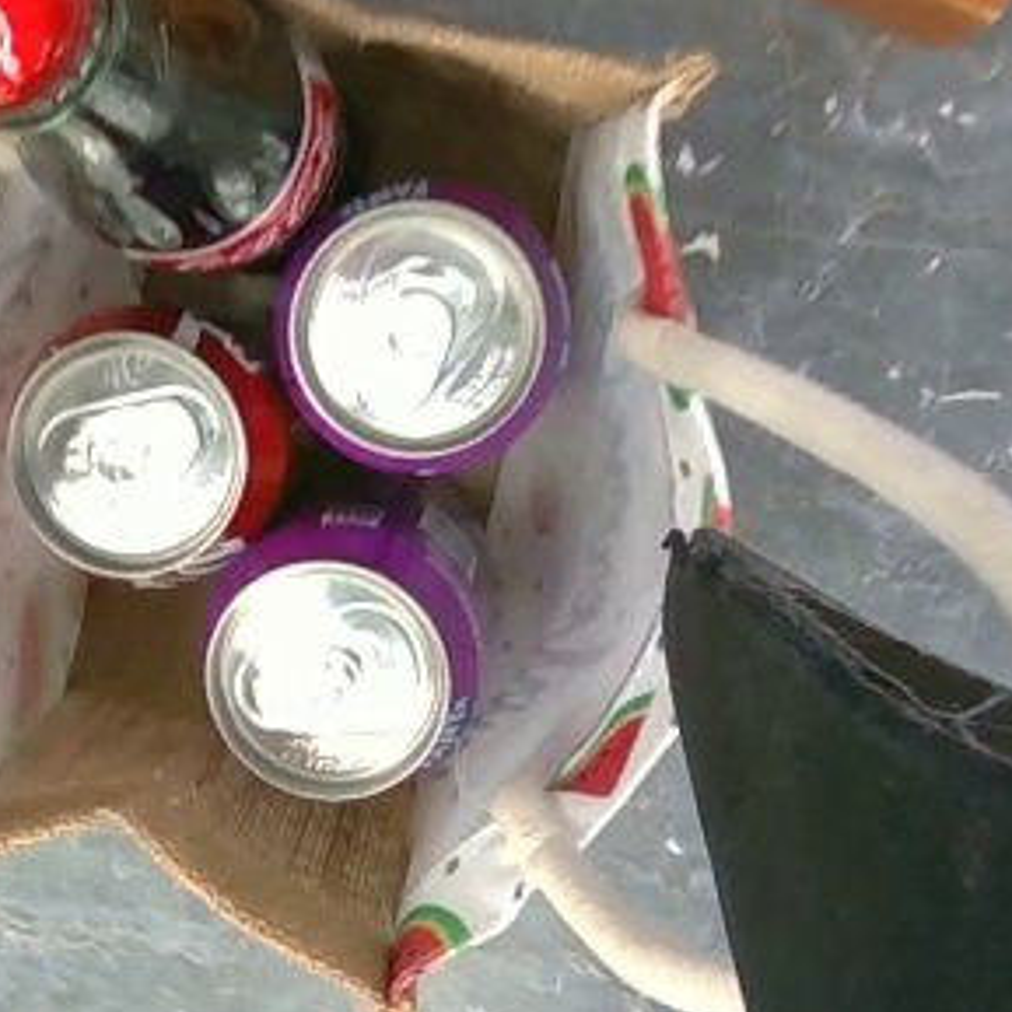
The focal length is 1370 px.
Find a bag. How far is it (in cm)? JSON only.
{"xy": [75, 716], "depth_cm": 38.7}
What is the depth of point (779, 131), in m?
0.39
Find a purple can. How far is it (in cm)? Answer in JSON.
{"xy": [425, 309], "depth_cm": 28.8}
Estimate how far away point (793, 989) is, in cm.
11.0
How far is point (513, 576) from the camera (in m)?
0.38
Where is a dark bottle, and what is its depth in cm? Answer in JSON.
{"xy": [166, 103], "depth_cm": 21.2}
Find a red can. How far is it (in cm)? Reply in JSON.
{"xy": [152, 425], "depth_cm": 29.7}
